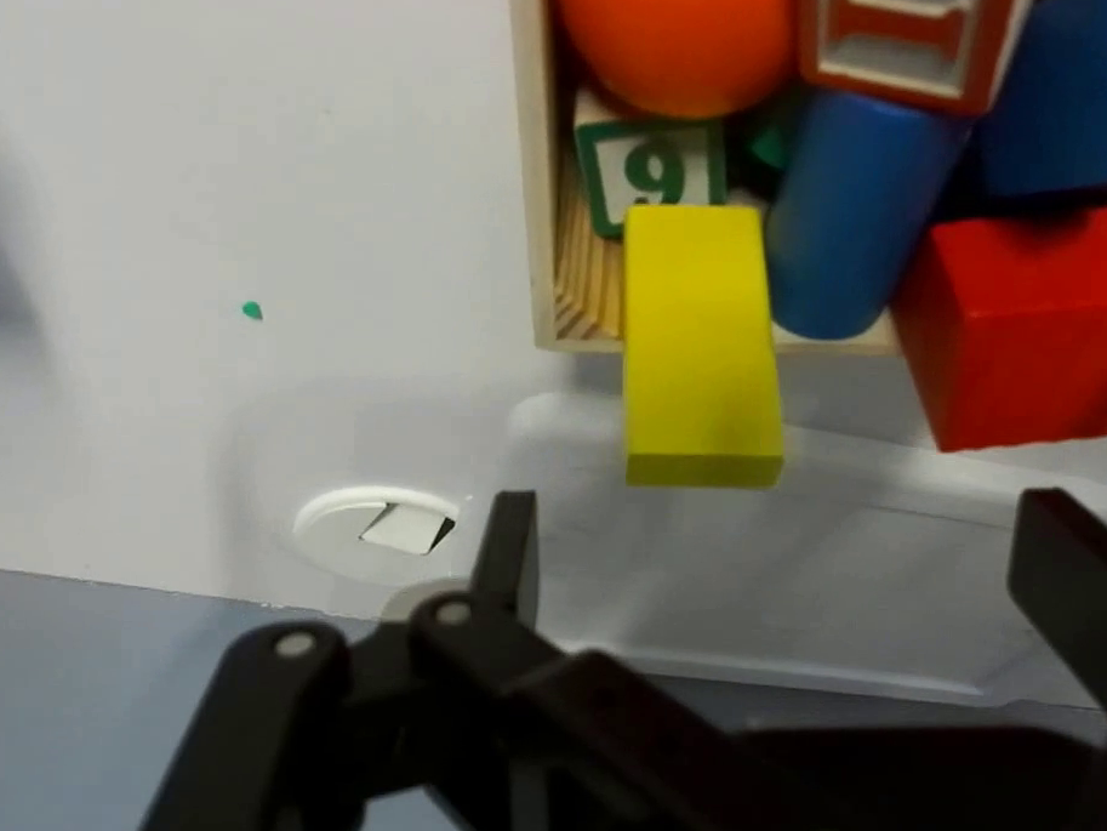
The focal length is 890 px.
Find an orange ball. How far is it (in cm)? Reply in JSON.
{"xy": [679, 32], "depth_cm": 13.8}
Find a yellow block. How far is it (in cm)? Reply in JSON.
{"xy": [700, 371], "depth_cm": 17.0}
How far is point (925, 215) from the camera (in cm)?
16.2
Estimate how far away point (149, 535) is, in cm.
37.9
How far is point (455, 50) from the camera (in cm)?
20.2
